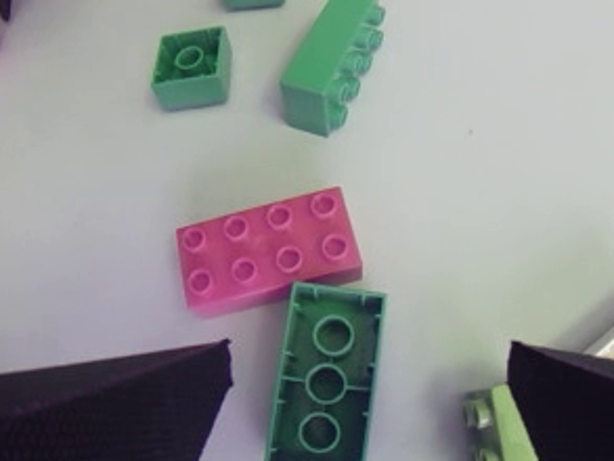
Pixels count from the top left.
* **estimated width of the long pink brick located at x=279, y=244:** 34 mm
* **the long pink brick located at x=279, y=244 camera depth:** 163 mm
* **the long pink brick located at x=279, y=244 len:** 61 mm
